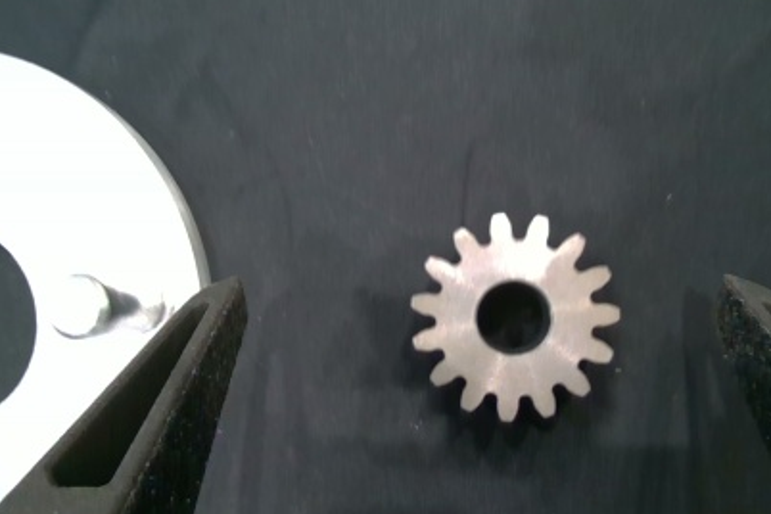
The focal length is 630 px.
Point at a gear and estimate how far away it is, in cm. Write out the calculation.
Position in the image: (536, 286)
Endpoints: (461, 262), (588, 390)
Size in pixels = sqrt((588 - 461)^2 + (390 - 262)^2) = 180 px
True size ≈ 3.7 cm
Depth = focal length * true size / size in pixels = 630 * 3.7 / 180 = 12.9 cm
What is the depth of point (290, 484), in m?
0.16
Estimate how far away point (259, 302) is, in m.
0.16
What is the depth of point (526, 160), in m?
0.15
